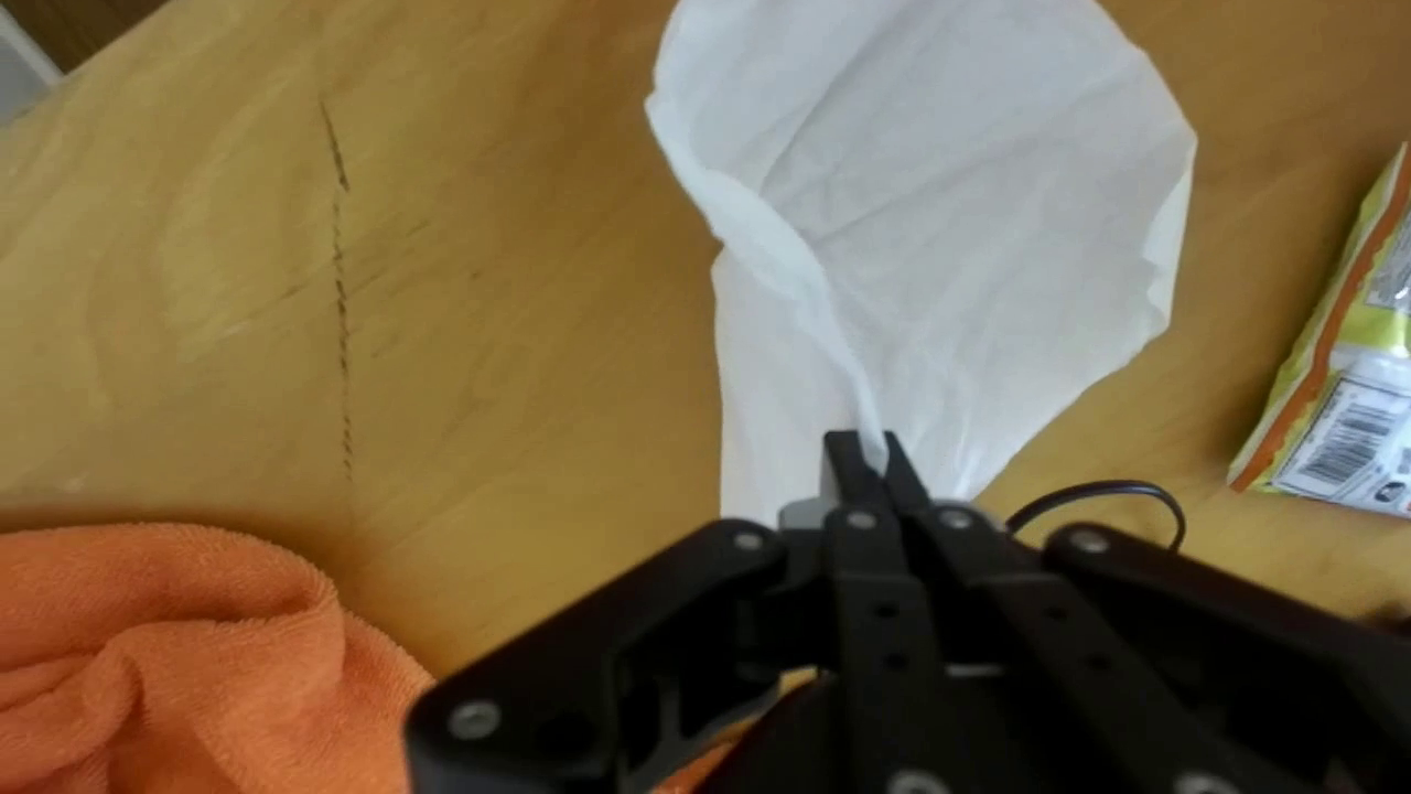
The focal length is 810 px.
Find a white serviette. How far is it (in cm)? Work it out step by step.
Location: (970, 210)
Edges: (715, 262), (1186, 209)
Apparent size = √((1186 - 715)² + (262 - 209)²) = 474 px
Actual size ≈ 14.6 cm
Depth = focal length × actual size / apparent size = 810 × 14.6 / 474 = 24.9 cm
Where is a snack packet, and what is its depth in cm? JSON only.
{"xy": [1350, 386], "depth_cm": 26.6}
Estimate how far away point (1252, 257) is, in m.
0.269
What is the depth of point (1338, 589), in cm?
33.9
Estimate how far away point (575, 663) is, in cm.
9.3
